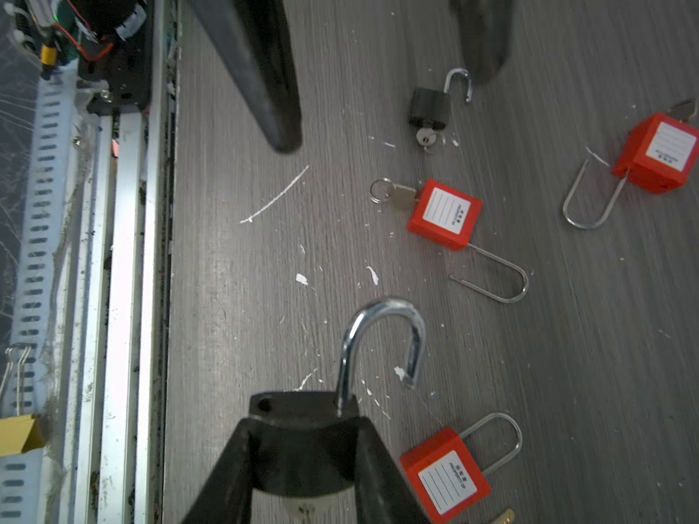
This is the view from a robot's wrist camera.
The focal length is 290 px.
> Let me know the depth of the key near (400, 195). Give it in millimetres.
266
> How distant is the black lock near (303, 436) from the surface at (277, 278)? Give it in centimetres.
17.9
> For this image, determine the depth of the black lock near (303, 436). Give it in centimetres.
7.8
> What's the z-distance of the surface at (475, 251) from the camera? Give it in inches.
10.4
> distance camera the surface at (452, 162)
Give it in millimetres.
277
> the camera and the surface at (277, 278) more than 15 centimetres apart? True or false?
true
